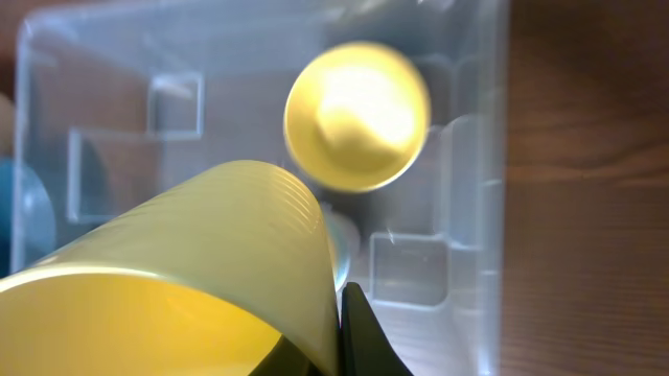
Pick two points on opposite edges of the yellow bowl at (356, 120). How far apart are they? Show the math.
Actual size ~ 12.1 cm
Opposite edges: (304, 170), (410, 63)
Size in the image = sqrt((410 - 304)**2 + (170 - 63)**2) = 151 px
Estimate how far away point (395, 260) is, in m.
0.33
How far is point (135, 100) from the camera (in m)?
0.43
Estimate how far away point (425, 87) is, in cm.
32.4
